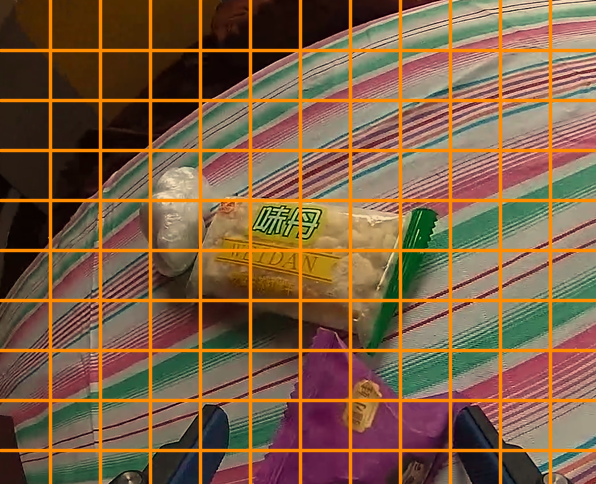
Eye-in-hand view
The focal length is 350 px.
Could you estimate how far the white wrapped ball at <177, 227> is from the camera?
The camera's distance to the white wrapped ball at <177, 227> comes out to 174 mm.
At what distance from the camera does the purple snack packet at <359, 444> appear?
The purple snack packet at <359, 444> lies at roughly 83 mm from the camera.
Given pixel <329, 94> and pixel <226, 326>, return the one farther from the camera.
Of pixel <329, 94> and pixel <226, 326>, the one farther from the camera is pixel <329, 94>.
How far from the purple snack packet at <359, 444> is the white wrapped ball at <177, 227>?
The direct distance between the white wrapped ball at <177, 227> and the purple snack packet at <359, 444> works out to 136 mm.
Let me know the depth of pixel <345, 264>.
The distance between the lens and pixel <345, 264> is 132 mm.
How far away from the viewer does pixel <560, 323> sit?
The distance from the camera to pixel <560, 323> is 102 mm.
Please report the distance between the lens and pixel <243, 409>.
The range from the camera to pixel <243, 409> is 143 mm.
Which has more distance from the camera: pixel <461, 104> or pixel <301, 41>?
Given pixel <301, 41> and pixel <461, 104>, the farther one from the lens is pixel <301, 41>.
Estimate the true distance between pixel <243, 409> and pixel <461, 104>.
The segment joining pixel <243, 409> and pixel <461, 104> has a length of 192 mm.
